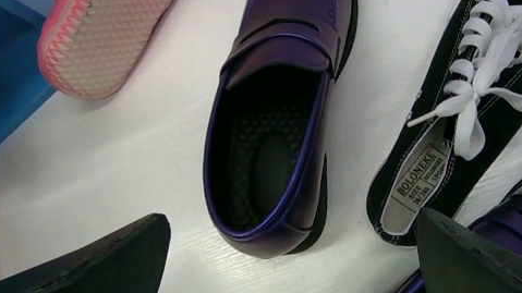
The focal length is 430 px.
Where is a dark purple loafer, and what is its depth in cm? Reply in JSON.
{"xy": [264, 172], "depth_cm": 33.3}
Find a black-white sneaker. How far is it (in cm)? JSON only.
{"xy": [506, 39], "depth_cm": 25.2}
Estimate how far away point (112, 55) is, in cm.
38.2
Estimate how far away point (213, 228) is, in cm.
37.2
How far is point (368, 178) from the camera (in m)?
0.349
